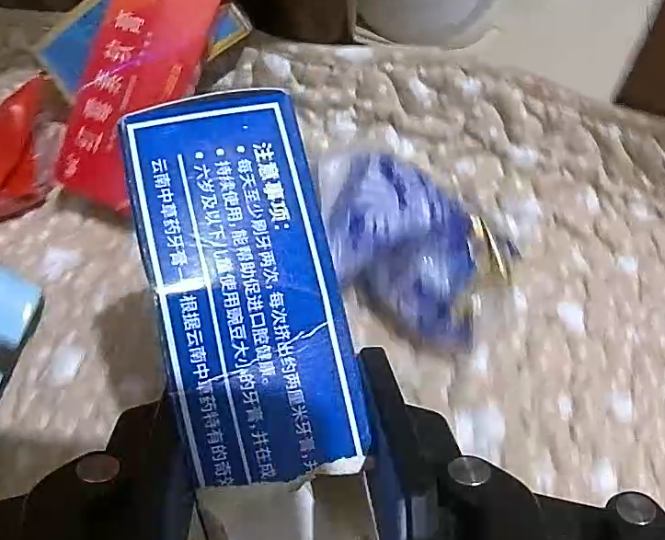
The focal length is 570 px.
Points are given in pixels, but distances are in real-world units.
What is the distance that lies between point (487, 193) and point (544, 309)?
0.051 meters

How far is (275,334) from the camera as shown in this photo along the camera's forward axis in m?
0.100

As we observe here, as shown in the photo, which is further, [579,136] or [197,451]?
[579,136]

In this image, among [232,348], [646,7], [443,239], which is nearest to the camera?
[232,348]

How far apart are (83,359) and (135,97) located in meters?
0.095

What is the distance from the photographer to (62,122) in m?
0.230

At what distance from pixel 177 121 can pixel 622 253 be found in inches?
7.29

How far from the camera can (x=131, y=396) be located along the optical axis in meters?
0.177

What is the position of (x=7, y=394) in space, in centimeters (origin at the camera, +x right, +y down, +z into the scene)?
(-11.5, 4.8, 17.6)

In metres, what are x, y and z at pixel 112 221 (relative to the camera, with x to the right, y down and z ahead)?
(-0.088, -0.019, 0.213)

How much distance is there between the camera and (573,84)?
807 millimetres

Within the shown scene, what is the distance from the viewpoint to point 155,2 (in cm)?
17.1

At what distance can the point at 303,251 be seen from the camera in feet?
0.340

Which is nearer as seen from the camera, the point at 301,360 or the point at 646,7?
the point at 301,360

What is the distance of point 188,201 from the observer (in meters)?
0.102

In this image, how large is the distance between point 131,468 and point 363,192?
11.6cm

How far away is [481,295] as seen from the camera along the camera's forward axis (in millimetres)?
201

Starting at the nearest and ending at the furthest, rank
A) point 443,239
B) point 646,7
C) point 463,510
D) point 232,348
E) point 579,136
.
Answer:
point 463,510
point 232,348
point 443,239
point 579,136
point 646,7

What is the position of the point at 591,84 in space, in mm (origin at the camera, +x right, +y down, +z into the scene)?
(427, -287, 811)

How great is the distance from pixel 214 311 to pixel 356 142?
0.140m

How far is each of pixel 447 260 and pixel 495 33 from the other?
2.678 ft

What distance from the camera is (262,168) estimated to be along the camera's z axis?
105mm

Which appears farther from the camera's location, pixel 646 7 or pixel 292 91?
pixel 646 7
